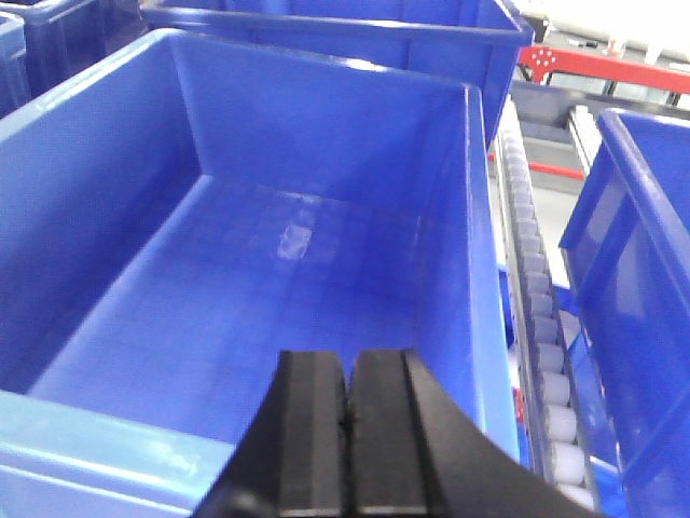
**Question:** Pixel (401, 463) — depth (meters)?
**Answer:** Estimated at 0.081m.

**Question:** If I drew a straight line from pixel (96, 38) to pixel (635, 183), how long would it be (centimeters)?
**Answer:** About 63.5cm, straight-line.

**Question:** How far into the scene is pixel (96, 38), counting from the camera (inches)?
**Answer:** 26.6in, roughly.

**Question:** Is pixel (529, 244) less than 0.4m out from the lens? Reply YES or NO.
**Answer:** NO

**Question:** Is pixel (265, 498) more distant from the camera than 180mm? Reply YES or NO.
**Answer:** NO

